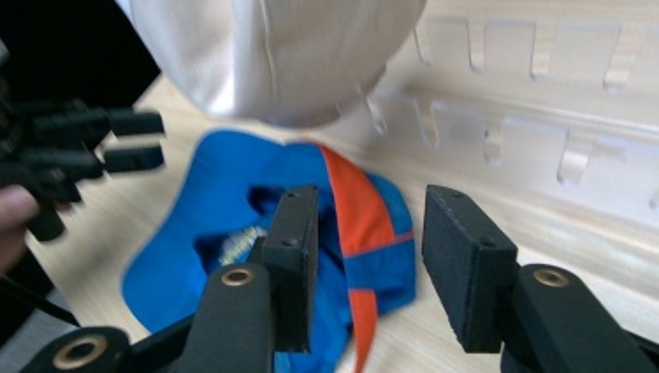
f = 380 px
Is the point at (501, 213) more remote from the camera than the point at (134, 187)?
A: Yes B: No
B
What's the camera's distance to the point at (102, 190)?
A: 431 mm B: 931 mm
A
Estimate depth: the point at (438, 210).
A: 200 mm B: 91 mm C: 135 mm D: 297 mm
B
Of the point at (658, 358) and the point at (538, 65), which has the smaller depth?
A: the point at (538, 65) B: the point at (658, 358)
B
